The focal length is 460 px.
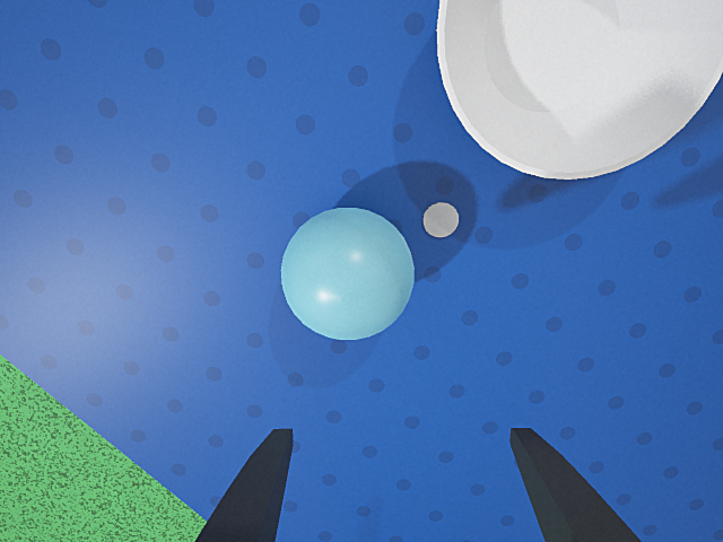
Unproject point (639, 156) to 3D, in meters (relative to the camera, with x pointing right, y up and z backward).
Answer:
(0.124, 0.051, -0.204)

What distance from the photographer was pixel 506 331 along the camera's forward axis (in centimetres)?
28.0

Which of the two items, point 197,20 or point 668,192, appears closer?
point 197,20

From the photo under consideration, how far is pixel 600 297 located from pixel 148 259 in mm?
266

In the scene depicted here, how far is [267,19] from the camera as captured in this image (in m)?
0.226

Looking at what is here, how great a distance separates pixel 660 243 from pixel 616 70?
10.1 cm

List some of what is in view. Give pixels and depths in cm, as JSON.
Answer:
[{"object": "coin", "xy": [441, 219], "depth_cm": 25.6}, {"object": "bowl", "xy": [577, 77], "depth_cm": 23.0}, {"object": "ball", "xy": [347, 273], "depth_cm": 20.0}]

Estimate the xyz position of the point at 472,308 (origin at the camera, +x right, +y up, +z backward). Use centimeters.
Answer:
(6.7, -2.3, -27.5)

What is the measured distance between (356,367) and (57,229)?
7.52 inches

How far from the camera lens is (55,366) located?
0.949 feet

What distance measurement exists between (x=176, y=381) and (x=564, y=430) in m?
0.253

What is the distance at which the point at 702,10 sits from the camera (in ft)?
0.647

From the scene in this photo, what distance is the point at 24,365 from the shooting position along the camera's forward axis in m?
0.289

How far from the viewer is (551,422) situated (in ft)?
0.988

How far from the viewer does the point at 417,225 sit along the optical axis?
25.9cm

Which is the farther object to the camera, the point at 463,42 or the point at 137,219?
the point at 137,219

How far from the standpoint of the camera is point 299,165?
0.249m

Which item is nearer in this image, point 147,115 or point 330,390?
point 147,115
